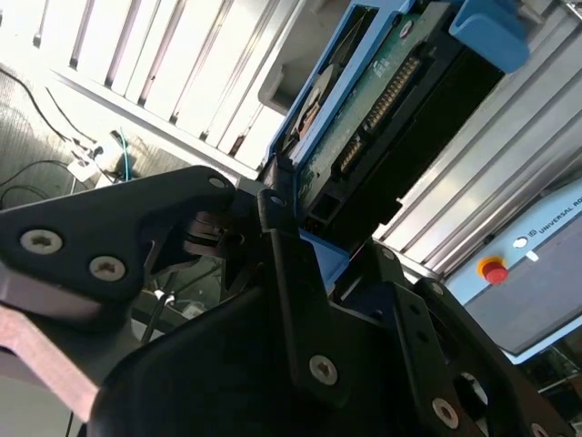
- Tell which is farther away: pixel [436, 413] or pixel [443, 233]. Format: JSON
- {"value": "pixel [443, 233]"}
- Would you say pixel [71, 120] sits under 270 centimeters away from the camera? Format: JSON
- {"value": true}
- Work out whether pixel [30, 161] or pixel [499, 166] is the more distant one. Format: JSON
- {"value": "pixel [30, 161]"}
